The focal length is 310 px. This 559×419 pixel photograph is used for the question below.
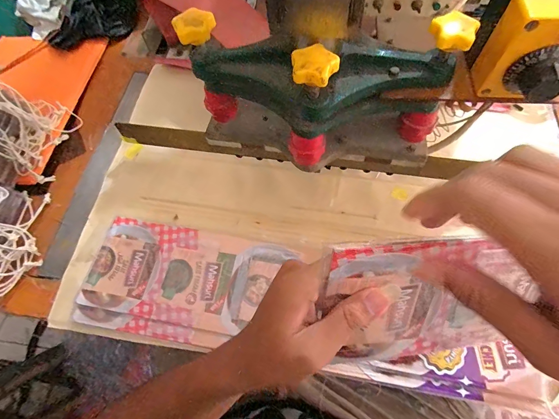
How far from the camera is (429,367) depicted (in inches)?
13.73

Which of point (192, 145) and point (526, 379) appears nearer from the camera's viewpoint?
point (526, 379)

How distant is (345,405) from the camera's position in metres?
0.487

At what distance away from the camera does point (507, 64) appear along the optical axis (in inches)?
9.41

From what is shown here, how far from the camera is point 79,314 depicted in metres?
0.419

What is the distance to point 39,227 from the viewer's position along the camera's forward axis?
491mm

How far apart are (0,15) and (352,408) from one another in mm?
1184

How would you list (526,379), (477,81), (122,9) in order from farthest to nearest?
(122,9)
(526,379)
(477,81)

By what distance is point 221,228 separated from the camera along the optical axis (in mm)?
443

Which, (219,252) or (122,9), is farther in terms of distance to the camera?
(122,9)

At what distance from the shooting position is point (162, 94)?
568 millimetres

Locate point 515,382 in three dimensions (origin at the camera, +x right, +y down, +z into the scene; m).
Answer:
(0.254, 0.184, 0.334)

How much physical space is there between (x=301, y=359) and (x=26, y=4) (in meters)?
0.935

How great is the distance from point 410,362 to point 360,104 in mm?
288

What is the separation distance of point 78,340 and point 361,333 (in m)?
1.218

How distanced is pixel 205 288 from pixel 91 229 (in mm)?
205

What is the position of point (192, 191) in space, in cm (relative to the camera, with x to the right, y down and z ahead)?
(-13.1, -2.9, 47.3)

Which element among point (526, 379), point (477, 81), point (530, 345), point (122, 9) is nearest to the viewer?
point (530, 345)

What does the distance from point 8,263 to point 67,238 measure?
7.4 centimetres

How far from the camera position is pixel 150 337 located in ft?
1.299

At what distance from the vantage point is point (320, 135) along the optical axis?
302 mm

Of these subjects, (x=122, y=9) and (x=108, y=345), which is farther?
(x=108, y=345)

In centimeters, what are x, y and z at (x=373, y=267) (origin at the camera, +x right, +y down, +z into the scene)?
(6.5, 3.9, 21.1)
